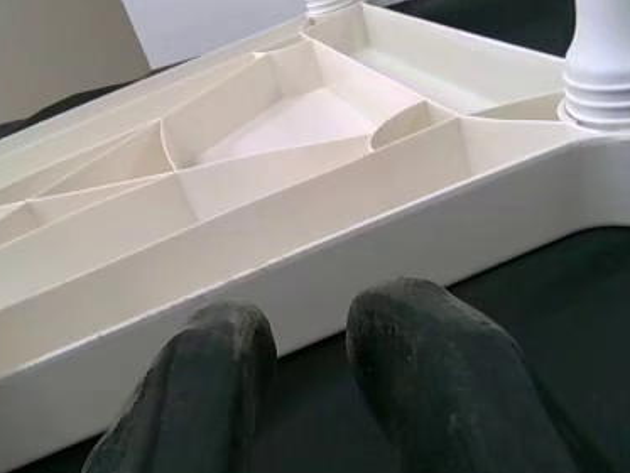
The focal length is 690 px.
Please compute the straight-line distance between the surface at (x=49, y=453) and the surface at (x=570, y=135). Answer: My estimate is 18.7 cm.
How far is the surface at (x=456, y=345) from the surface at (x=369, y=16)? Answer: About 43.1 cm apart.
what depth is the surface at (x=570, y=135) at Answer: Somewhere near 21.4 cm.
Looking at this photo, is the surface at (x=291, y=198) or the surface at (x=369, y=16) farther from where the picture was taken? Answer: That would be the surface at (x=369, y=16).
What distance is there between the surface at (x=294, y=208) and the surface at (x=570, y=311)? Answer: Straight line: 8.8 cm.
distance from camera to the surface at (x=49, y=453)? Answer: The camera is 20.7 cm from the surface at (x=49, y=453).
Would you say the surface at (x=570, y=311) sits under 10 cm away from the camera? True or false? Answer: false
